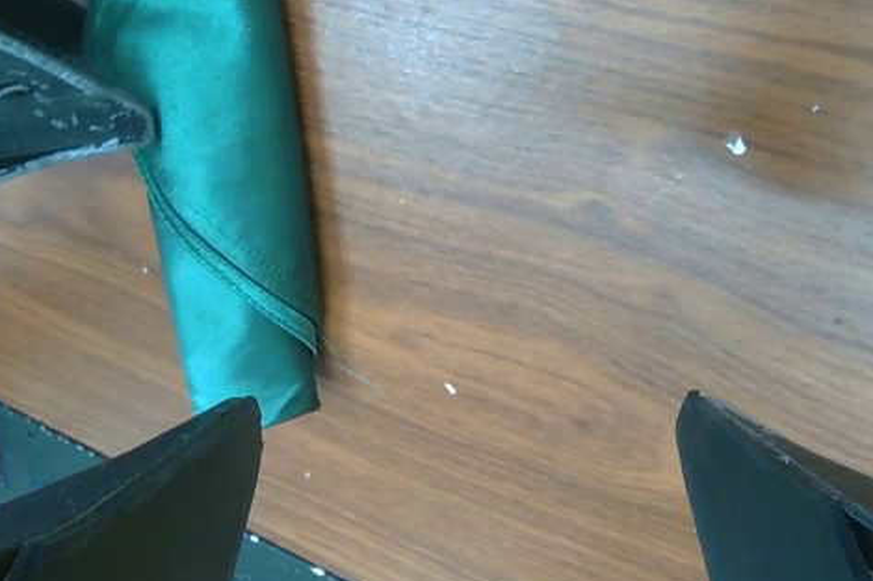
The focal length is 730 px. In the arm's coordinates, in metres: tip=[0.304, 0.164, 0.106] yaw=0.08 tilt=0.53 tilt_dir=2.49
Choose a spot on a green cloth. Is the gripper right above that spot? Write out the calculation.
Green cloth: pixel (184, 12)
Where the gripper would land: (594, 234)
Offset right in the picture ≈ -0.122 m
Offset up in the picture ≈ 0.061 m
Picture right, in the arm's axes = (cos(yaw), sin(yaw)) = (cos(0.08), sin(0.08)) = (0.997, 0.080)
Picture up, in the arm's axes = (-sin(yaw), cos(yaw)) = (-0.080, 0.997)
Move = offset right × picture right + offset up × picture up = -0.122 × (0.997, 0.080) + 0.061 × (-0.080, 0.997) = (-0.127, 0.051) m
Goal = tip + move = (0.304, 0.164) + (-0.127, 0.051) = (0.177, 0.215) m
Distance to move = √((-0.127)² + 0.051²) = 0.137 m
Lined up (within 0.02 m)? 0.137 ≥ 0.02, so no
